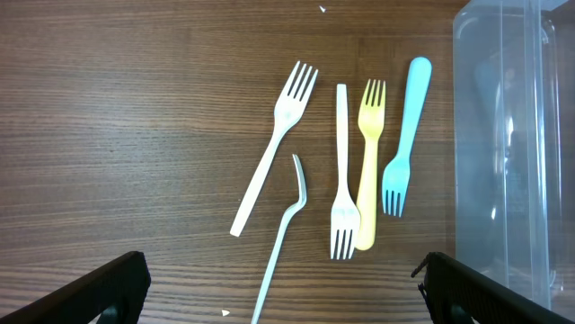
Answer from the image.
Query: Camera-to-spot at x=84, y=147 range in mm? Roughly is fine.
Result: It's about 259 mm away.
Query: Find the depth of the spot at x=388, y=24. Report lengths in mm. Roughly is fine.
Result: Close to 293 mm.
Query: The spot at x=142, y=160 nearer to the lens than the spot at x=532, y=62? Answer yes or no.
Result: no
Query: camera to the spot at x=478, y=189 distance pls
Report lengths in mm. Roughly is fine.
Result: Estimated at 291 mm.
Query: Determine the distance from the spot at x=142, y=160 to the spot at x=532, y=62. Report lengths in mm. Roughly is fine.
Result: About 318 mm.
